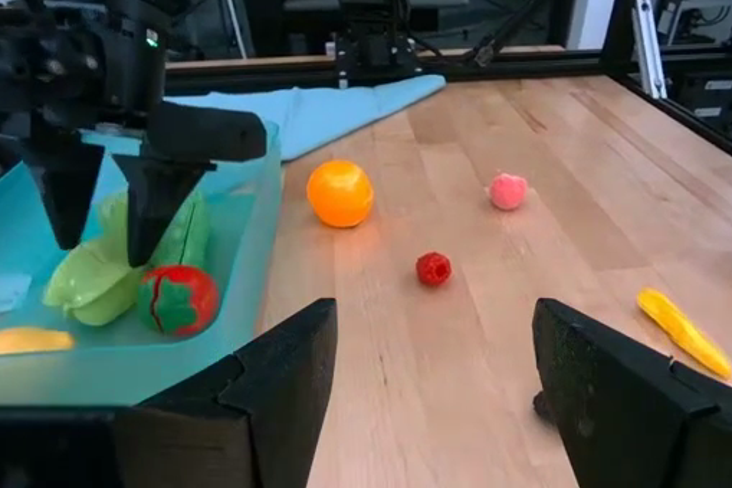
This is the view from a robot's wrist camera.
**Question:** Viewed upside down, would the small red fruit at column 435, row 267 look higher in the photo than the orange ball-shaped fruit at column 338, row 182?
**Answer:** Yes.

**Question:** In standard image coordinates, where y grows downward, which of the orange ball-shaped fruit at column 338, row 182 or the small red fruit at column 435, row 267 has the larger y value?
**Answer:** The small red fruit.

